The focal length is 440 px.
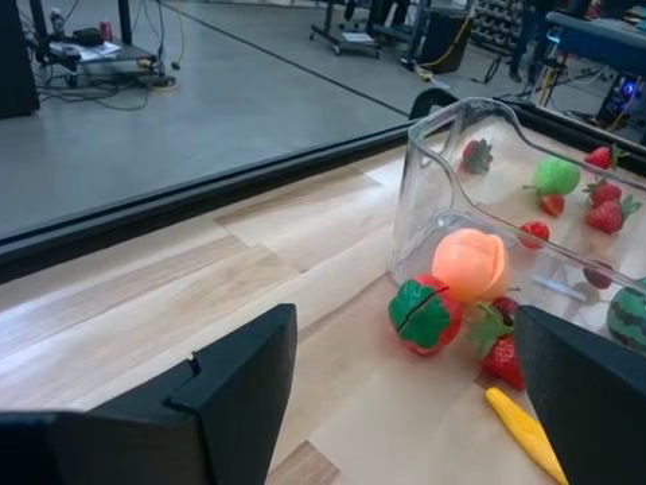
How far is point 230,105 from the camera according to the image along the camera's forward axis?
238.3 cm

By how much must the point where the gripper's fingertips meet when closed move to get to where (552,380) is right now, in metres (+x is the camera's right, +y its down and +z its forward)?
(0.025, 0.008, -0.024)

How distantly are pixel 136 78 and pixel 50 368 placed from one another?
2.59m

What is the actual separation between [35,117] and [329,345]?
224.6 cm

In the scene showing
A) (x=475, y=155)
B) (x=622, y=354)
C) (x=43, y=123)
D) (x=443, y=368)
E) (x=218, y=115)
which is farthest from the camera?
(x=218, y=115)

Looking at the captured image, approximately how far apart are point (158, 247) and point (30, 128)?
79.70 inches

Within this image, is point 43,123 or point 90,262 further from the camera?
point 43,123

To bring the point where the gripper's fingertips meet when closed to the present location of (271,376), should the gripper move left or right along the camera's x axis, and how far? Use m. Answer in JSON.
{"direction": "left", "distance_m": 0.031}

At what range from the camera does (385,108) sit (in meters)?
2.63

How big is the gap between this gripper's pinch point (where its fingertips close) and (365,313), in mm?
211

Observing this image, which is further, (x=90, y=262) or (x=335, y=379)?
(x=90, y=262)

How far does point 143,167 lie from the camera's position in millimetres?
1846

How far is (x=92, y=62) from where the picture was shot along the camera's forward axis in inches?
96.33

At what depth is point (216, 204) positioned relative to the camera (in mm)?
420

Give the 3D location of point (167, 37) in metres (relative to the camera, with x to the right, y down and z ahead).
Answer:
(-1.053, -1.403, 3.096)

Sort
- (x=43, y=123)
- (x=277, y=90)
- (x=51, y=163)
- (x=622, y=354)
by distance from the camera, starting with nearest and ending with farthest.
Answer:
(x=622, y=354), (x=51, y=163), (x=43, y=123), (x=277, y=90)

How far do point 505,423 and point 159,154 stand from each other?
6.312 feet

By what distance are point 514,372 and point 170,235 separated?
0.28 metres

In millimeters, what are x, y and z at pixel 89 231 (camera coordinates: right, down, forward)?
(-171, -8, 339)

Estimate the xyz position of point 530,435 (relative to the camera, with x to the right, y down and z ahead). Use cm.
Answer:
(11.7, 10.9, 23.3)

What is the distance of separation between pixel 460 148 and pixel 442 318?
0.23 metres

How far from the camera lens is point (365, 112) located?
2552mm

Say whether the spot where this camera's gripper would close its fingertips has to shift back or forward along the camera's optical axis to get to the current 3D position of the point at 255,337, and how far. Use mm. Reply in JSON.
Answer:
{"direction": "back", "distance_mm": 22}

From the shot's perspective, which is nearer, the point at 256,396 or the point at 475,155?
the point at 256,396

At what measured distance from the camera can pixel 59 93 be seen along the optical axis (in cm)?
224.8

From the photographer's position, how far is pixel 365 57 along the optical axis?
334.7 centimetres

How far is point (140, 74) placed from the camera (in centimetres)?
254.3
